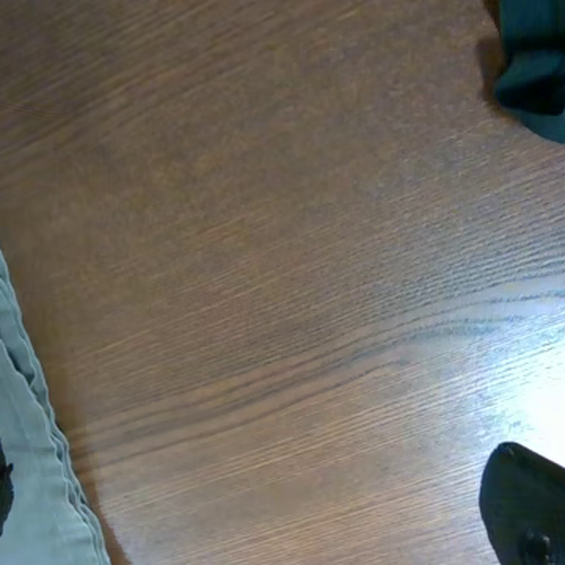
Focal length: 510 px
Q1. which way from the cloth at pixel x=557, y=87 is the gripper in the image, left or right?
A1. Left.

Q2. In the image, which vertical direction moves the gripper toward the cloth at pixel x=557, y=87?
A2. Up.

